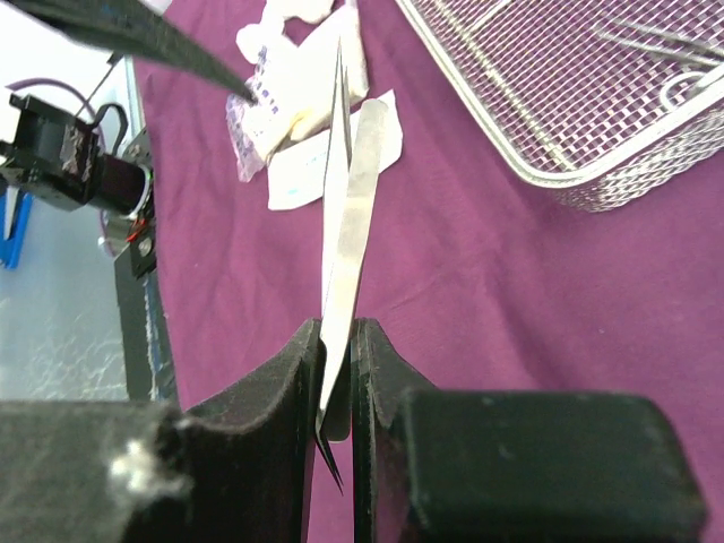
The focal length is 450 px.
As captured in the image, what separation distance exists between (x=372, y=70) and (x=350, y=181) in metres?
0.244

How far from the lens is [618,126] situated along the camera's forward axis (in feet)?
0.760

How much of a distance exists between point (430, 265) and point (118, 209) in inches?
14.94

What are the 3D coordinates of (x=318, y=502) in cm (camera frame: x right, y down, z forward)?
(-2.9, 14.7, 28.7)

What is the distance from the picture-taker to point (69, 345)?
1.833 ft

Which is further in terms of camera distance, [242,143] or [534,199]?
[242,143]

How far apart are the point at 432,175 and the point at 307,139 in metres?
0.124

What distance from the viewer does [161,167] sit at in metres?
0.503

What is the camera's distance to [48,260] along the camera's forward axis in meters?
0.668

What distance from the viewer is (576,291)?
226 millimetres

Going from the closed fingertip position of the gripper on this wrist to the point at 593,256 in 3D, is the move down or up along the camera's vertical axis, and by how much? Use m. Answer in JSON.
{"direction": "up", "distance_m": 0.027}

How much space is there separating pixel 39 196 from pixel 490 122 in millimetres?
431

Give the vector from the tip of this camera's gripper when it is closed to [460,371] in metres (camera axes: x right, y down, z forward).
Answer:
(0.064, 0.038, 0.103)

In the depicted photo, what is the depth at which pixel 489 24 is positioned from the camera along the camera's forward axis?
0.292 m

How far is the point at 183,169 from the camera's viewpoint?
477mm

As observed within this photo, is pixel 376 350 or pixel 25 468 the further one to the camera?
pixel 376 350

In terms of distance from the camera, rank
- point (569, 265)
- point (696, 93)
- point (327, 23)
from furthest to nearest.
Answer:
point (327, 23)
point (569, 265)
point (696, 93)

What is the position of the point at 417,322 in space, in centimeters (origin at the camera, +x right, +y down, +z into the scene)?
(3.4, 2.9, 27.4)

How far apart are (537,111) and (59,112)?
41.6cm

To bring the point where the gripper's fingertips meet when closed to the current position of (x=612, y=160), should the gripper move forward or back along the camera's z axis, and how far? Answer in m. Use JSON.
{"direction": "forward", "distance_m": 0.020}

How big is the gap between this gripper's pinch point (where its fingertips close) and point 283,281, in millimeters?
210

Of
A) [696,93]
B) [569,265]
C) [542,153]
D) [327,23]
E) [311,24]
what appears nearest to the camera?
[696,93]

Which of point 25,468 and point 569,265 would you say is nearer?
point 25,468

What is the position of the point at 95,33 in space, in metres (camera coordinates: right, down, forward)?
(-0.091, -0.083, 0.150)

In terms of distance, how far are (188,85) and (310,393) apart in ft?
1.722

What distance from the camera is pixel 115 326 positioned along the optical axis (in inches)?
19.60

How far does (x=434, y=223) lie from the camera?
28.3 cm
